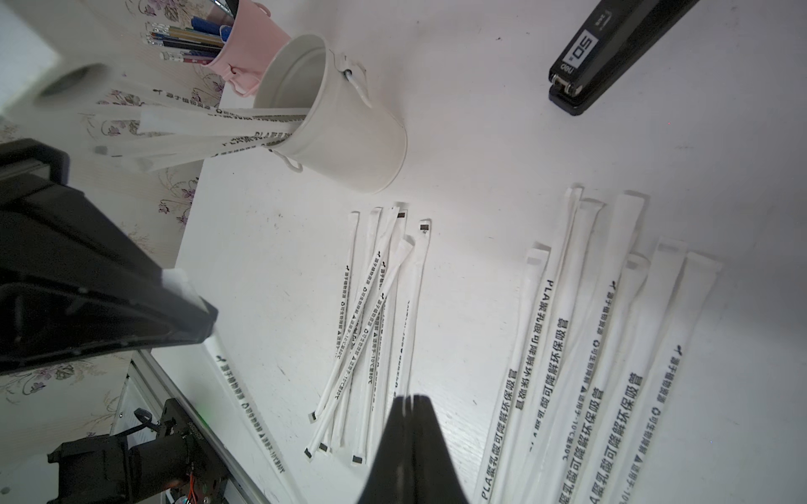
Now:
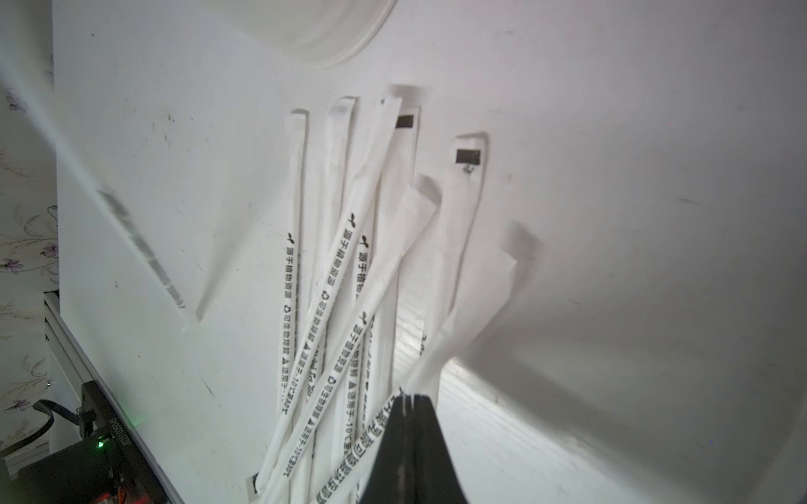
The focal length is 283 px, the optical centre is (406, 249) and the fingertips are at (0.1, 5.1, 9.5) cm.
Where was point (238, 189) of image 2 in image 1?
[319, 248]
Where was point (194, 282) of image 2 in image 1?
[283, 303]
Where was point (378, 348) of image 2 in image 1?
[388, 312]
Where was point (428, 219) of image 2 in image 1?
[409, 251]
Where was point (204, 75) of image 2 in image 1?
[304, 196]
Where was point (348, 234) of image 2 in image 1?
[377, 260]
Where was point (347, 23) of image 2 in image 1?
[379, 181]
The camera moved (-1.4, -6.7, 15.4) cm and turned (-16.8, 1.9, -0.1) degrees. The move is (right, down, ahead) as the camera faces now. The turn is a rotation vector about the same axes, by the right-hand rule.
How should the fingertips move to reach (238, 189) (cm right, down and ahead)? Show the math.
Same point in image 1: (319, 248)
Lens distortion: small
Without the rotation = (319, 248) rotated by (16.8, -1.9, 0.1) degrees = (304, 162)
Shift in x = 304 - 238 = 66 px
Pixels from centre = 304 - 406 = -102 px
Depth = (focal length * move right - pixels from centre * move ahead) / shift = (283 * (-1.4) - (-102) * 15.4) / 66 = (-396.2 - (-1570.8)) / 66 = 1174.6 / 66 = 17.8 cm
Right of the camera: about -10.6 cm
Down from the camera: about -3.5 cm
From the fingertips = (right, down, depth) - fingertips = (-10.6, -3.5, 17.8) - (0.1, 5.1, 9.5) = (-10.7, -8.6, 8.3) cm
If I closed now, would that point be between the fingertips? no
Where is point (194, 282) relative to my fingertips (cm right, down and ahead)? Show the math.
Same point in image 1: (283, 303)
Lens distortion: small
Without the rotation = (283, 303) rotated by (16.8, -1.9, 0.1) degrees = (273, 219)
Shift in x = 273 - 194 = 79 px
Pixels from centre = 273 - 406 = -133 px
Depth = (focal length * move right - pixels from centre * move ahead) / shift = (283 * (-1.4) - (-133) * 15.4) / 79 = (-396.2 - (-2048.2)) / 79 = 1652 / 79 = 20.9 cm
Right of the camera = (x - centre x) * depth / focal length = (194 - 406) * 20.9 / 283 = -15.7 cm
Down from the camera = (y - centre y) * depth / focal length = (282 - 249) * 20.9 / 283 = 2.4 cm
From the fingertips = (right, down, depth) - fingertips = (-15.7, 2.4, 20.9) - (0.1, 5.1, 9.5) = (-15.8, -2.7, 11.4) cm
If I closed now, would that point be between the fingertips? no
